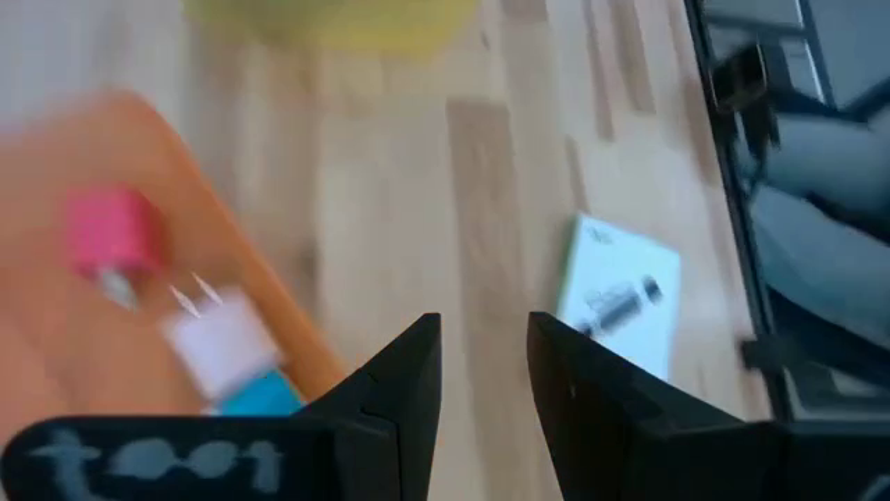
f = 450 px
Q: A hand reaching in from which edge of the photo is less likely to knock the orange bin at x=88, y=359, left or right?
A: right
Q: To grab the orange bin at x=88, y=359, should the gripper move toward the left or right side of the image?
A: left
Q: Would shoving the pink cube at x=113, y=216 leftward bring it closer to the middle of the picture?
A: no
